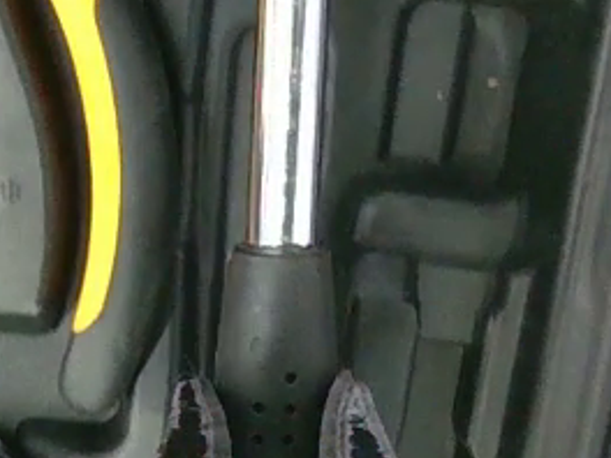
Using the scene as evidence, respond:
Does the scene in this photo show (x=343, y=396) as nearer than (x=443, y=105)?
Yes

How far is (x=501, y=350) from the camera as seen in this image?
0.532 feet

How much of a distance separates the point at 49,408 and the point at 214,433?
0.210ft

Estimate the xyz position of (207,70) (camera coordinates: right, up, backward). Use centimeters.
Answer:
(-1.6, 2.6, -16.8)

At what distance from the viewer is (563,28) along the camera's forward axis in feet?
0.52

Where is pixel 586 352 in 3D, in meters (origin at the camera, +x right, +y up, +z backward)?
(0.044, -0.020, -0.157)

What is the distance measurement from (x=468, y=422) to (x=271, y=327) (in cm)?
5.0

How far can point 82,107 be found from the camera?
161 mm

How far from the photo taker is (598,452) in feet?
0.53

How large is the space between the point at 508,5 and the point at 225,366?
0.08 m

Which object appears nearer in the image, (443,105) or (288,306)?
(288,306)

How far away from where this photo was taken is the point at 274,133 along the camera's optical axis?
134 mm

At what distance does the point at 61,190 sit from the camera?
0.523 ft

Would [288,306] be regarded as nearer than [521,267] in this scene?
Yes

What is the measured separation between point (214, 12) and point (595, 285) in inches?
2.97

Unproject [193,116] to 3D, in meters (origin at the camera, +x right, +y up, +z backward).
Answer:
(-0.019, 0.018, -0.166)

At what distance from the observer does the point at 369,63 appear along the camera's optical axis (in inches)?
6.80

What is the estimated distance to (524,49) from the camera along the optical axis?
0.567 ft

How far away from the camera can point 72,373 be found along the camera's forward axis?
0.16m

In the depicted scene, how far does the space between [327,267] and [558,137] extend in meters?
0.05

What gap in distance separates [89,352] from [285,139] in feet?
0.17
